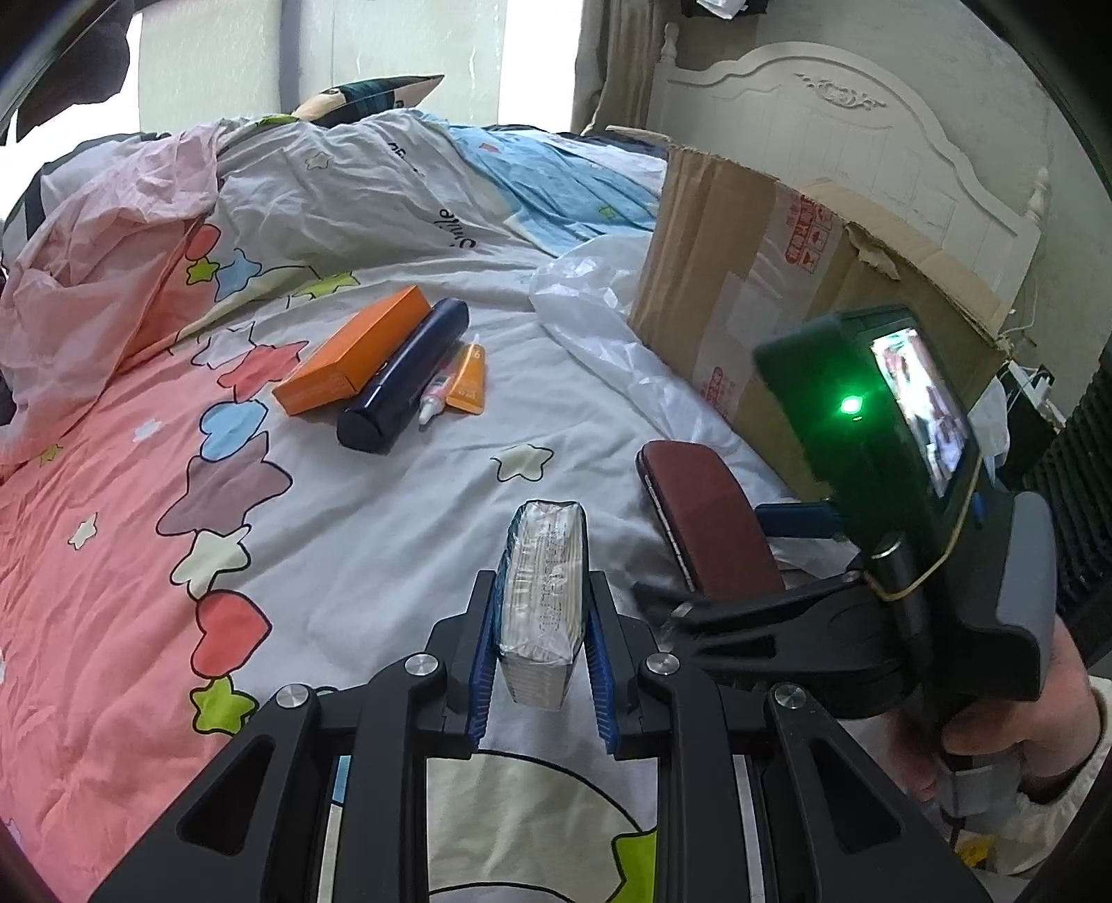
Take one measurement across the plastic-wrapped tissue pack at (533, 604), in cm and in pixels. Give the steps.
Real size ~ 1.9 cm
Endpoints: (501, 603), (583, 607)
Apparent size = sqrt((583 - 501)**2 + (607 - 603)**2) = 82 px
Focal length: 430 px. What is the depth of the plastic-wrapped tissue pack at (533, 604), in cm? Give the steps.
Distance from the camera = focal length * real size / apparent size = 430 * 1.9 / 82 = 10.0 cm
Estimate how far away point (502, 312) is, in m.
0.344
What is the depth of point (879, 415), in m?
0.069
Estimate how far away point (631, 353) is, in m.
0.287
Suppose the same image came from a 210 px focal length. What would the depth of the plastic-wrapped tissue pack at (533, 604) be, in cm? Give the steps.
Distance from the camera = focal length * real size / apparent size = 210 * 1.9 / 82 = 4.9 cm
